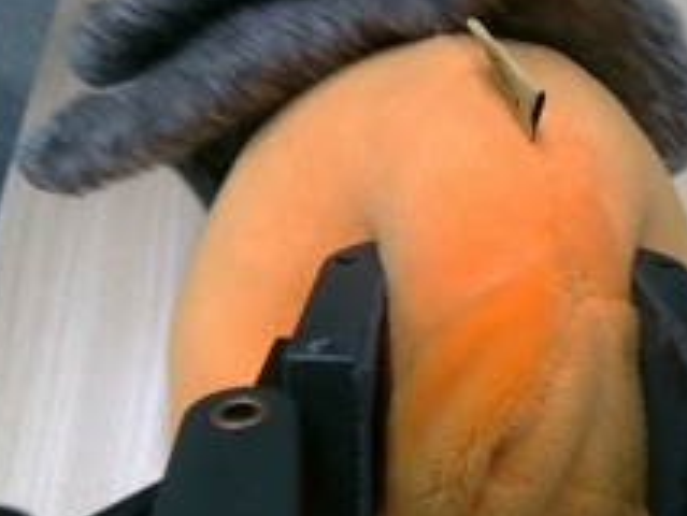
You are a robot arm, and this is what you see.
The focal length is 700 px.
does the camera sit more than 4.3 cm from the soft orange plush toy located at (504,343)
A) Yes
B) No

A

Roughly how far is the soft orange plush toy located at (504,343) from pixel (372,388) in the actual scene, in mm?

15 mm

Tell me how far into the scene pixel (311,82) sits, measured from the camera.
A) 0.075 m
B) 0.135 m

B

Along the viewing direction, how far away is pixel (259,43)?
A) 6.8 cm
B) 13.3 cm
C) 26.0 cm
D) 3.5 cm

B

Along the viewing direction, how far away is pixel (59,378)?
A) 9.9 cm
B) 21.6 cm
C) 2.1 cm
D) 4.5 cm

B

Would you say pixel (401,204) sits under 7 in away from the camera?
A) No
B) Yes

B

